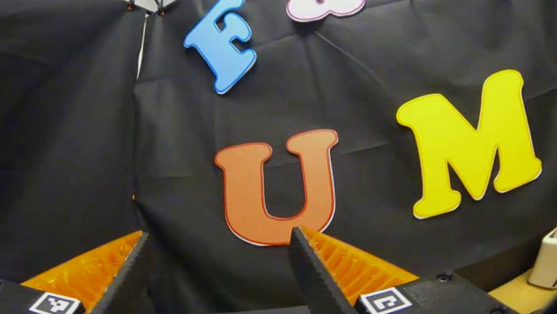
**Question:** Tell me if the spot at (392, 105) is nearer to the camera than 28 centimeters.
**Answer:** No

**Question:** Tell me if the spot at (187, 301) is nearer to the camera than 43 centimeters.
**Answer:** No

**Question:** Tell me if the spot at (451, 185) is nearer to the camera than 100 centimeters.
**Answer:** Yes

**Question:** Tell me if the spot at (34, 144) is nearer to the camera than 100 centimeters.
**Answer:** Yes

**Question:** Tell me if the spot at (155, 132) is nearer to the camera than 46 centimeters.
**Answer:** No

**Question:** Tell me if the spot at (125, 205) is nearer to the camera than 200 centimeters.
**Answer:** Yes

